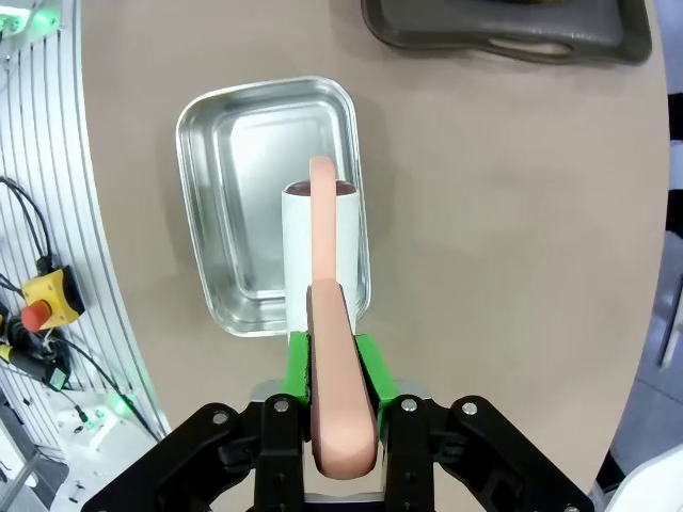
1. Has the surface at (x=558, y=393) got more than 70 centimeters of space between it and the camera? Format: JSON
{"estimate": false}
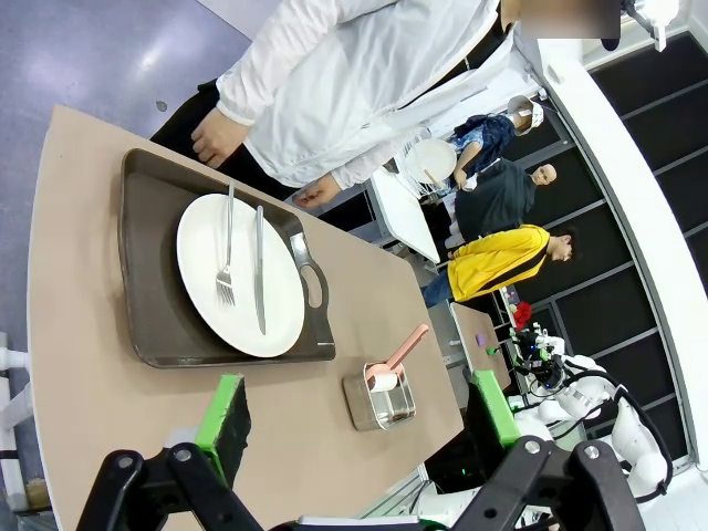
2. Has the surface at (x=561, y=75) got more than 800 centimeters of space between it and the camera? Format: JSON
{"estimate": false}
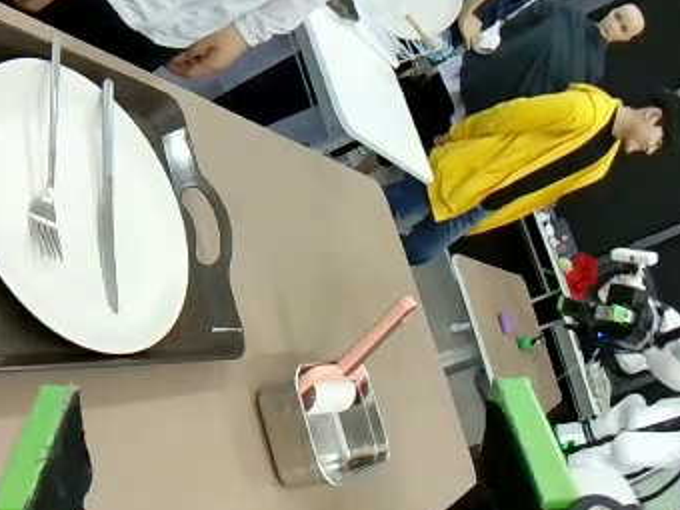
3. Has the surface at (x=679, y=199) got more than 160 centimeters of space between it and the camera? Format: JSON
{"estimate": true}
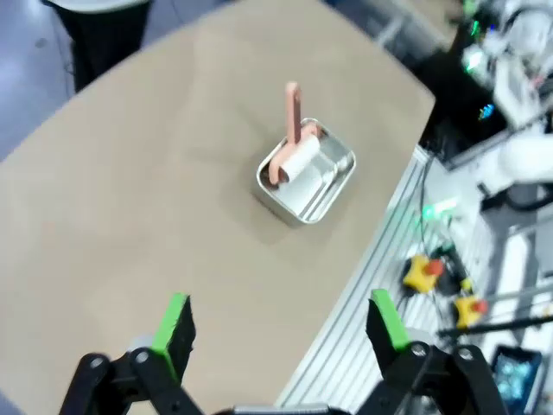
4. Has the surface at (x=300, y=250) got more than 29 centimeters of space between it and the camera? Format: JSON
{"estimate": true}
